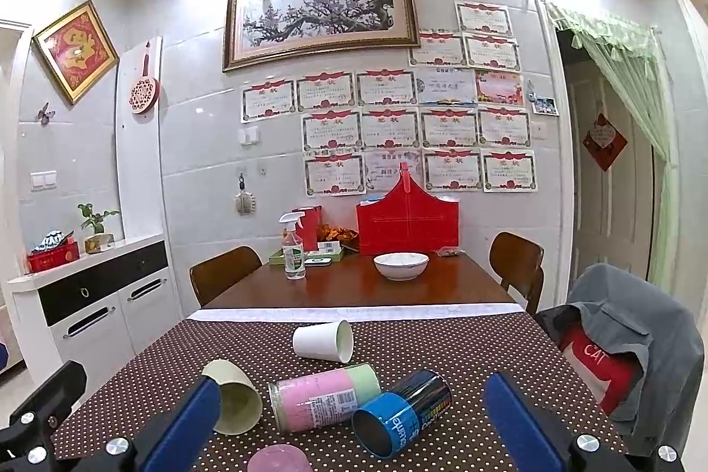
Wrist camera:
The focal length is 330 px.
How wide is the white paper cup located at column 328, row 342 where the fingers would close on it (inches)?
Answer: 2.4 in
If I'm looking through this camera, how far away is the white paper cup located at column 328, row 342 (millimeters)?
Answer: 527 mm
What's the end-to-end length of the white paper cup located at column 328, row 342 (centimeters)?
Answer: 10.6 cm
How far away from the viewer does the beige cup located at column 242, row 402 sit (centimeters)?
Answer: 41.0 cm
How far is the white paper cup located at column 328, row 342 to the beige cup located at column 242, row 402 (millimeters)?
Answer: 174 mm
